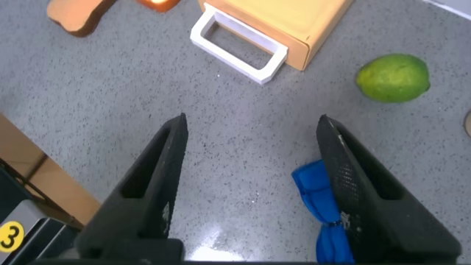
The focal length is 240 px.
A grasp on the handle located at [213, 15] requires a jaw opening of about 6.1 centimetres.
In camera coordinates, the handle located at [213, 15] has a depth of 36.9 centimetres.
